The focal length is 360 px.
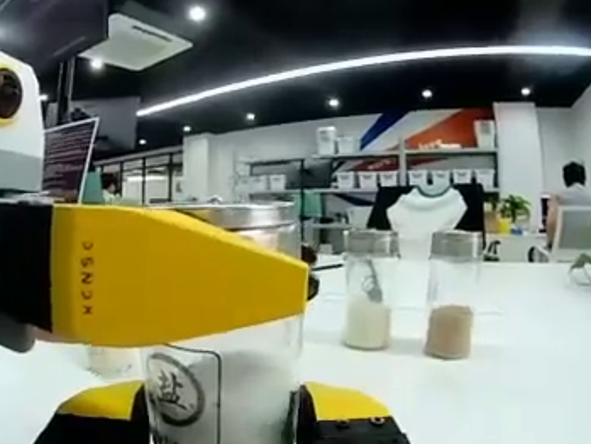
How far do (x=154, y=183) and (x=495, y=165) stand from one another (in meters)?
5.194

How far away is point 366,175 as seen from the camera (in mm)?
5286

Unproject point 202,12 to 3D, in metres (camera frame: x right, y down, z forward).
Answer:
(-0.722, -1.820, 2.634)

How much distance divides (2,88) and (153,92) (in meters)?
5.270

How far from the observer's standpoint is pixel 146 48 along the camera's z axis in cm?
294.0

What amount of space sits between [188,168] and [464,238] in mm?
5523

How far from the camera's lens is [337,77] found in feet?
15.880

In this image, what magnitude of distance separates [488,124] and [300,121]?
296.9 cm

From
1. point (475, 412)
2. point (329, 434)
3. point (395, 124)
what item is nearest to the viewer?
point (329, 434)

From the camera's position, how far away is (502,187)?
4.269 m

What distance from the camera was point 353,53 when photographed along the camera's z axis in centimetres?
400.6

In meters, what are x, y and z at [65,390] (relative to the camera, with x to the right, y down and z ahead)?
(-0.171, 0.133, 0.211)

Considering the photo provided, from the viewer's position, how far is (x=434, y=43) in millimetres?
3634

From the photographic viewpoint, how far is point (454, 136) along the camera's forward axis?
477.1 cm

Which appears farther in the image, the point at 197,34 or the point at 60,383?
the point at 197,34

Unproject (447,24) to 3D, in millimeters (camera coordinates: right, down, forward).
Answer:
(1760, -2087, 3208)

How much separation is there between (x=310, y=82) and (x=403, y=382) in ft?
17.138

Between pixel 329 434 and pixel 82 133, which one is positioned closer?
pixel 329 434

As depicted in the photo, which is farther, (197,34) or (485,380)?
(197,34)

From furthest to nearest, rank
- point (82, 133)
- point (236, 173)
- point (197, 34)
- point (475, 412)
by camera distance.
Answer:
point (236, 173) → point (197, 34) → point (82, 133) → point (475, 412)

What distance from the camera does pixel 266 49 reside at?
151.36 inches

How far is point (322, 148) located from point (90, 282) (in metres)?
5.575

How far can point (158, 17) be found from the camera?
2656mm
